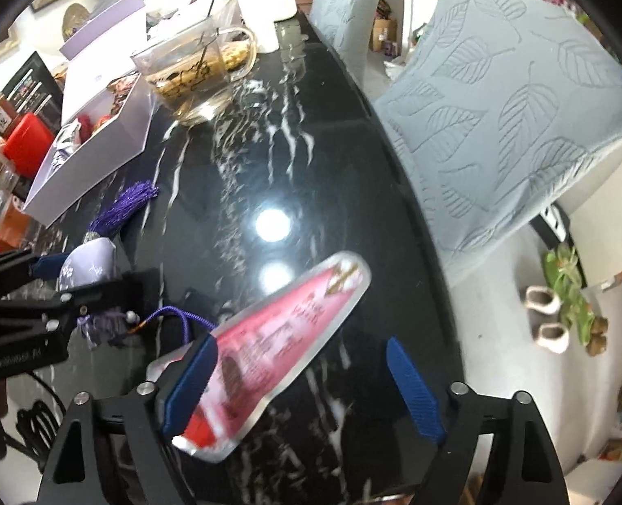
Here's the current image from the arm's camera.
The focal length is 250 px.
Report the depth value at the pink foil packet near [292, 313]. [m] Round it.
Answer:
0.13 m
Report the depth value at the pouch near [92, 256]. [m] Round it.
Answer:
0.12 m
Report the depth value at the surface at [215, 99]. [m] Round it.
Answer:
0.21 m
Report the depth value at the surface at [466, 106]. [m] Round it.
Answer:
0.29 m
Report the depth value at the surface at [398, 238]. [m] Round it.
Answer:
0.15 m
